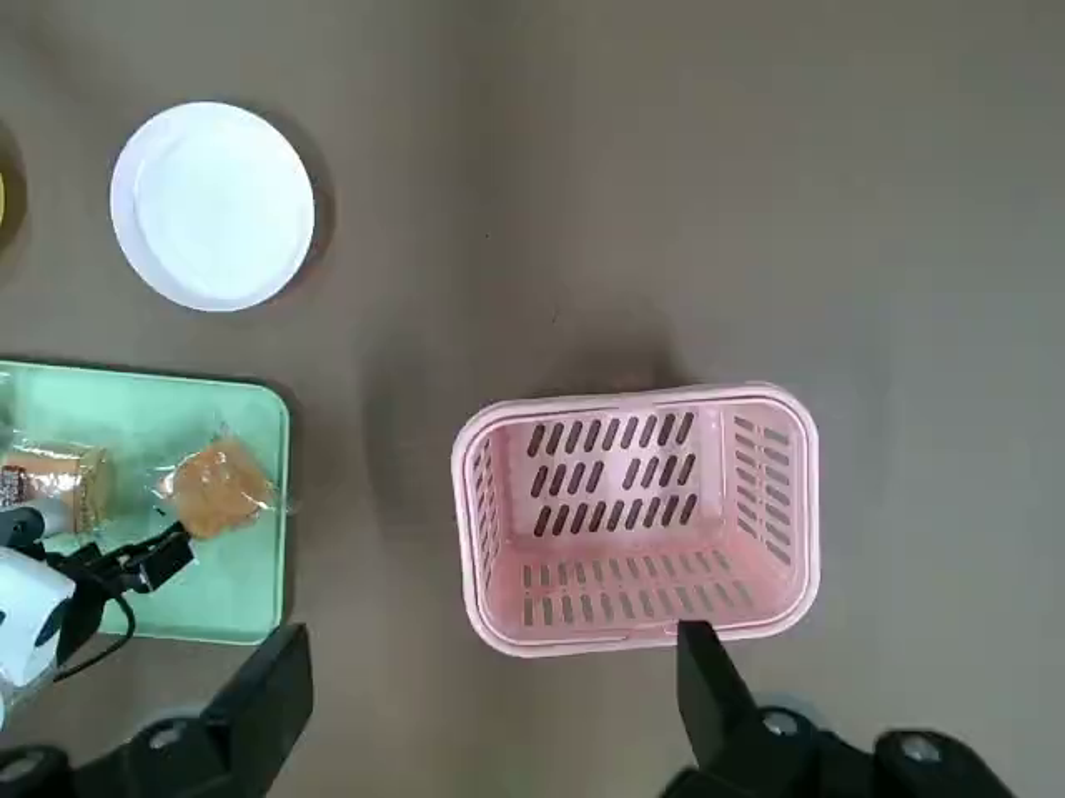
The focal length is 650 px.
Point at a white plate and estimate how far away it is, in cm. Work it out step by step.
Location: (212, 198)
Edges: (212, 103), (212, 310)
Size in the image = 310 - 103 = 207 px
True size ≈ 18.4 cm
Distance from the camera = focal length * true size / size in the image = 650 * 18.4 / 207 = 57.8 cm
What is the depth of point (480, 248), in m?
0.60
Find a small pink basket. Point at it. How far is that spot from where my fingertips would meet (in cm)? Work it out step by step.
Where the fingertips would meet: at (499, 627), depth ≈ 15.6 cm
Small pink basket: at (629, 514), depth ≈ 64.4 cm
Forward = object depth - fingertip depth = 64.4 - 15.6 = 48.8 cm
Right of the fingertips ≈ 10.4 cm
Down from the fingertips ≈ 5.8 cm
Straight-line distance = sqrt(forward^2 + right^2 + down^2) = sqrt(48.8^2 + 10.4^2 + 5.8^2) = 50.2 cm
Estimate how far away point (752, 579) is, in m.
0.56
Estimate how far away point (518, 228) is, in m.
0.60
